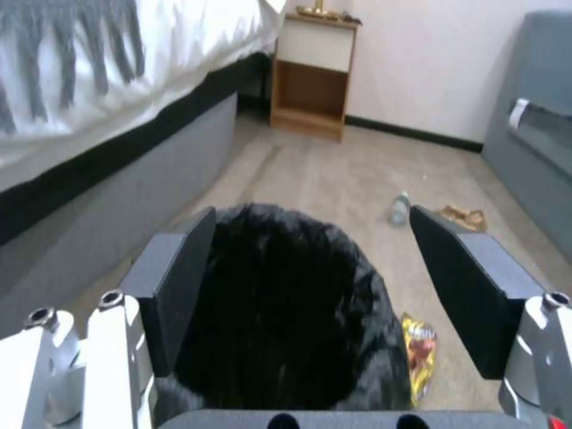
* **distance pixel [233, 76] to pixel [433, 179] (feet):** 3.1
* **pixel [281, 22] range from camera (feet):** 4.4
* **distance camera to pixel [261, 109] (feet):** 6.1
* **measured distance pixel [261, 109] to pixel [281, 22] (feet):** 1.8
